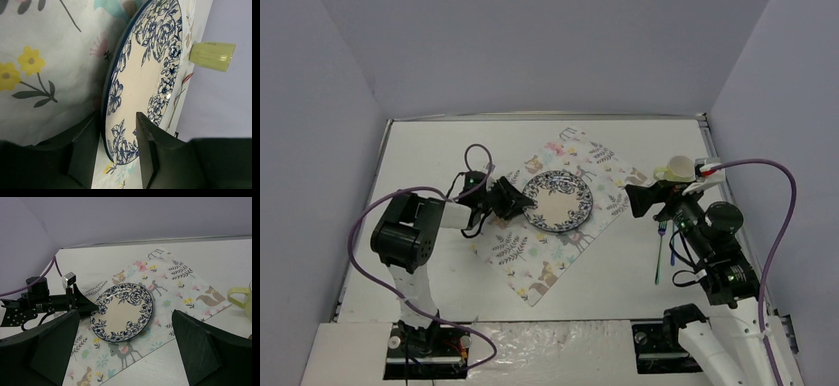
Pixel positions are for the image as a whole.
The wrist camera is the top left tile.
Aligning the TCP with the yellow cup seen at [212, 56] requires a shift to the right.
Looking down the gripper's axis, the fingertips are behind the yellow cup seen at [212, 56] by 28.8 cm.
